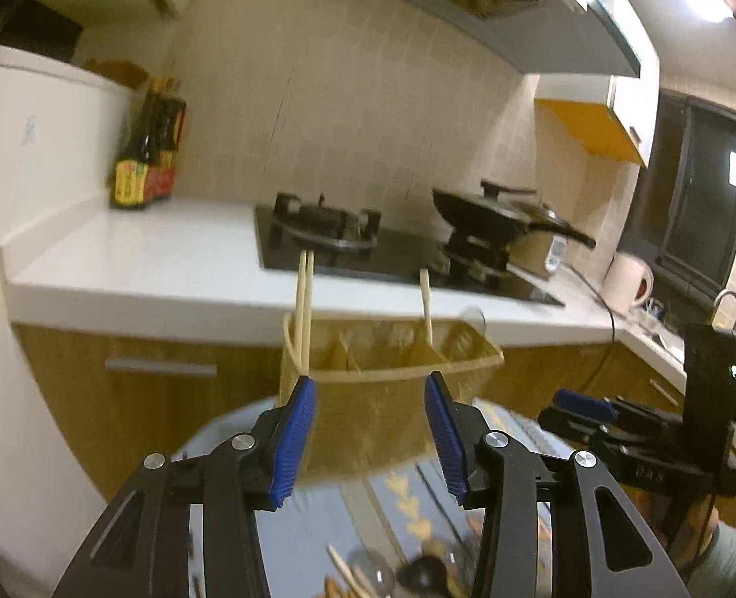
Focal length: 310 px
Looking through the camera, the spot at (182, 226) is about 451 millimeters away.
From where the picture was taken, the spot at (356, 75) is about 708 millimeters away.
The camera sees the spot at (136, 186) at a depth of 432 millimeters.
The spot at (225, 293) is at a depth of 290 millimeters.
